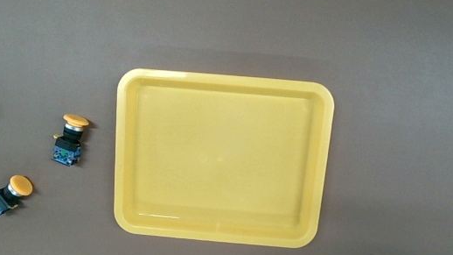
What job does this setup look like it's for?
Possibly putting the small parts into the tray

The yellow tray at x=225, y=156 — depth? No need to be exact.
0.56 metres.

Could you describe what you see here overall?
An empty yellow rectangular tray with rounded corners sits on a plain grey-brown surface. To its left are two small devices with round orange caps and dark bodies, which look like push-button switches. One of them is partly cut off by the left edge of the photo.

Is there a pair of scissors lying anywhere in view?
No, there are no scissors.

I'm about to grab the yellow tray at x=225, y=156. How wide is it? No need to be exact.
0.33 metres.

